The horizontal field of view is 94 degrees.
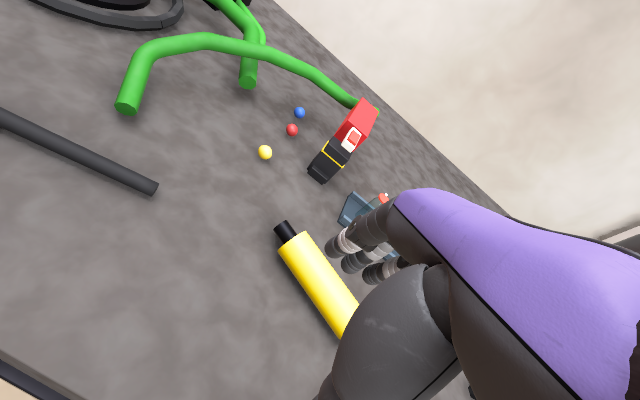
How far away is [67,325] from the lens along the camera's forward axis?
0.899 ft

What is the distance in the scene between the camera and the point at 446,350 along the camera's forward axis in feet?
0.236

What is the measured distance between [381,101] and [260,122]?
0.631m

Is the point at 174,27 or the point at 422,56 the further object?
the point at 422,56

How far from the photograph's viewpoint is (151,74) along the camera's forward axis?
509 mm

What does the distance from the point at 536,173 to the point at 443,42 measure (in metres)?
1.481

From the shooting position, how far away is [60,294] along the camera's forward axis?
0.283 metres

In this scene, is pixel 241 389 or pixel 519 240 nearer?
pixel 519 240

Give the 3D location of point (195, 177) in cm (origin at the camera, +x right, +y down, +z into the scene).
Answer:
(-18.4, -3.3, 44.4)

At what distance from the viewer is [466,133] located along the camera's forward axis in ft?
9.055

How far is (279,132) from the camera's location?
0.628m

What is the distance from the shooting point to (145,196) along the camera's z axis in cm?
38.4

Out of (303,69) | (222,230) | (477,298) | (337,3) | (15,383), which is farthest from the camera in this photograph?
(337,3)

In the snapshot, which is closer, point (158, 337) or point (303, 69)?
point (158, 337)

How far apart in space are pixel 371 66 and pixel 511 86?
1157 millimetres

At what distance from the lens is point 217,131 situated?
52.4 cm

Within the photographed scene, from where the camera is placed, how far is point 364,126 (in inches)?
22.95

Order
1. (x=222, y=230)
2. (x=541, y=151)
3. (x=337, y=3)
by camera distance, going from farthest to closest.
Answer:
(x=541, y=151) → (x=337, y=3) → (x=222, y=230)

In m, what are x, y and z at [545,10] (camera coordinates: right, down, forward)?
(1.596, -1.341, 2.121)

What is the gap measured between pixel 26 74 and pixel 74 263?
0.270 metres

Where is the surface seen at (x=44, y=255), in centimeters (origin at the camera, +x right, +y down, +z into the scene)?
(-26.9, 5.4, 29.2)

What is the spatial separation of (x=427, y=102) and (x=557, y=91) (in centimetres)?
96.7

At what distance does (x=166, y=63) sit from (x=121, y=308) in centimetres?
43.9
